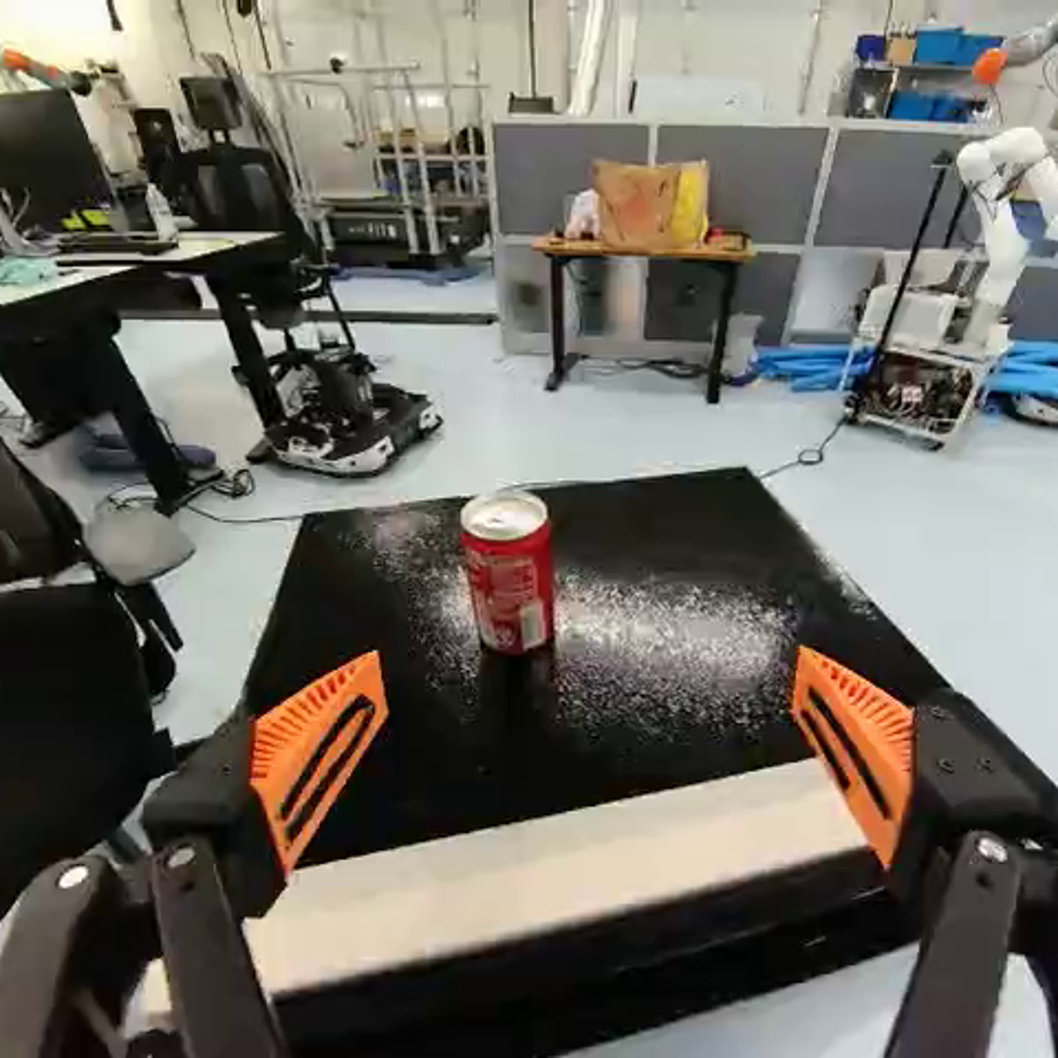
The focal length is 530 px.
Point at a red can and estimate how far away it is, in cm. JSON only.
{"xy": [508, 578], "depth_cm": 33.1}
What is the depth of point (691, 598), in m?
0.425
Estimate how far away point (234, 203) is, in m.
2.077
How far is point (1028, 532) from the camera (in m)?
1.913
